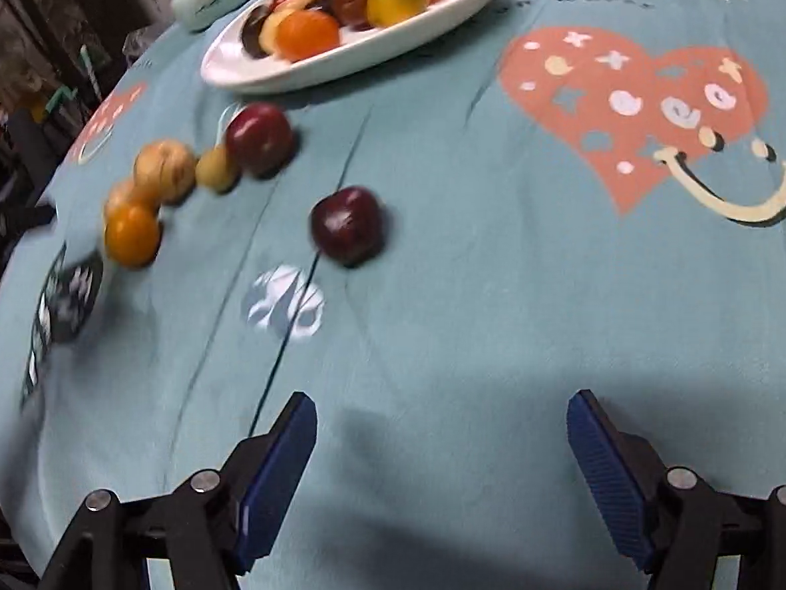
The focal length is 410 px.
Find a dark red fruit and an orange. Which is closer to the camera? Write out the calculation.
Dark red fruit: at (344, 221), depth ≈ 15.4 cm
Orange: at (134, 233), depth ≈ 18.8 cm
Compare the depths: 15.4 < 18.8
Closer to the camera: dark red fruit
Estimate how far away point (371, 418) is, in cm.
13.7
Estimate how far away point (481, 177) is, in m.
0.172
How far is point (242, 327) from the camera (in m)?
0.166
